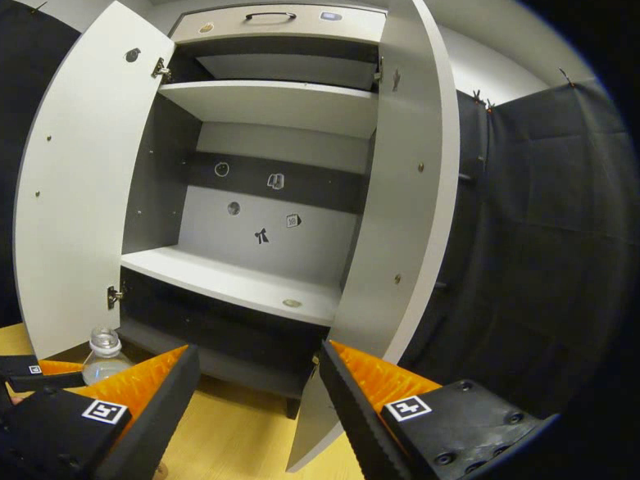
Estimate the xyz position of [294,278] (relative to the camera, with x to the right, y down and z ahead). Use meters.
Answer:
(-0.064, 0.112, 0.673)

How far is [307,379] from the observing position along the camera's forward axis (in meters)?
0.574

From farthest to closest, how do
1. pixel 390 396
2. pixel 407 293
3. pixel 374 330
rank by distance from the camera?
pixel 374 330
pixel 407 293
pixel 390 396

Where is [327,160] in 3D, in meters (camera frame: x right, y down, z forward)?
(0.026, -0.228, 0.649)

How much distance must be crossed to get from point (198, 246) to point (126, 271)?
0.239m

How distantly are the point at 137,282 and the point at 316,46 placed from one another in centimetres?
77.5

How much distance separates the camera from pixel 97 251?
36.6 cm

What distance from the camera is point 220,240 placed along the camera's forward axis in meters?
0.682

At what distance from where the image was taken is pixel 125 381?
0.256 ft

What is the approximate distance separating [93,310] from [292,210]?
0.551 metres

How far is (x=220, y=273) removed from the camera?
1.801 ft

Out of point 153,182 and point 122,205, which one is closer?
point 122,205

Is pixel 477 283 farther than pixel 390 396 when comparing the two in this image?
Yes

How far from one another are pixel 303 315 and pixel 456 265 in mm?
870

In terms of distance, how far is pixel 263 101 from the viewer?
1.569 feet

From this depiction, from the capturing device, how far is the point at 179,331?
1.998 feet

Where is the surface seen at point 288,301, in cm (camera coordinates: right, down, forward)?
(-5.7, 13.8, 49.9)

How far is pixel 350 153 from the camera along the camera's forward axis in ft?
2.115

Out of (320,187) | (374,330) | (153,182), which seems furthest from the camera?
(320,187)

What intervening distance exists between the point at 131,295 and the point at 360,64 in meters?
0.865

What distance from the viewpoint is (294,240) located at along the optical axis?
26.68 inches

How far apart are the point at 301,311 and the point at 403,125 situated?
37.9 centimetres

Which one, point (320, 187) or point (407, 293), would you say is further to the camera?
point (320, 187)
